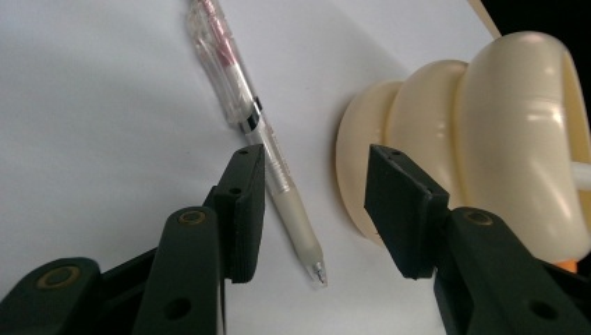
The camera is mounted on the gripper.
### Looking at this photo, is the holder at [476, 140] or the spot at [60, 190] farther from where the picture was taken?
holder at [476, 140]

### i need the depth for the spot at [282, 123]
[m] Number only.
0.147

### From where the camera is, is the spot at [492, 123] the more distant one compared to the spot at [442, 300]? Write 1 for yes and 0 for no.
1

